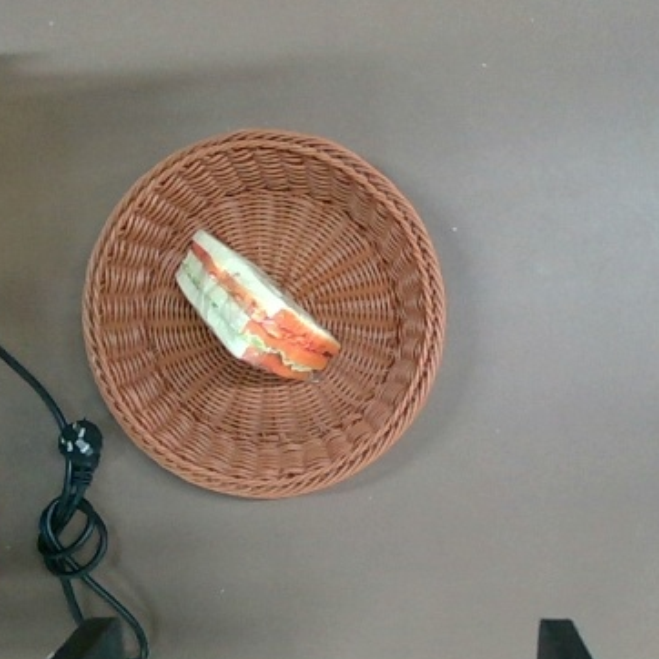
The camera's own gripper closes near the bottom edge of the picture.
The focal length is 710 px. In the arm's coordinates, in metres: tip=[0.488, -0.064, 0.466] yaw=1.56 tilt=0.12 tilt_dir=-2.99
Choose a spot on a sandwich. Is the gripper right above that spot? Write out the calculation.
Sandwich: pixel (264, 330)
Spot straight below the gripper: (381, 443)
Gap right in the picture ≈ -0.080 m
Gap up in the picture ≈ 0.090 m
Picture right, in the arm's axes = (cos(yaw), sin(yaw)) = (cos(1.56), sin(1.56)) = (0.011, 1.000)
Picture up, in the arm's axes = (-sin(yaw), cos(yaw)) = (-1.000, 0.011)
Move = gap right * picture right + gap up * picture up = -0.080 * (0.011, 1.000) + 0.090 * (-1.000, 0.011) = (-0.091, -0.079) m
Goal = tip + move = (0.488, -0.064) + (-0.091, -0.079) = (0.397, -0.143) m
Distance to move = sqrt((-0.091)^2 + (-0.079)^2) = 0.121 m
Lined up (within 0.02 m)? 0.121 >= 0.02, so no
